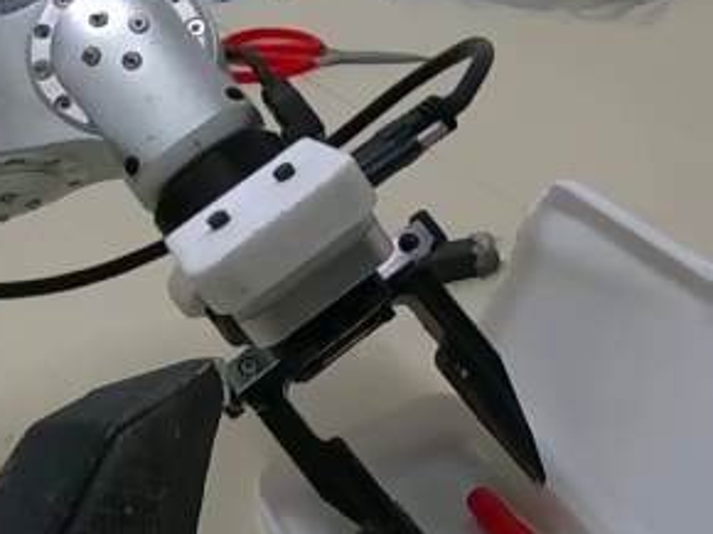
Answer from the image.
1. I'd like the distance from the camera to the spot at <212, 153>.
28.9 cm
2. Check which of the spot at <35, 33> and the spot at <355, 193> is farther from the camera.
the spot at <35, 33>
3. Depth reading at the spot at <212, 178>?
28.7 cm
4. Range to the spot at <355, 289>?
27.8 cm
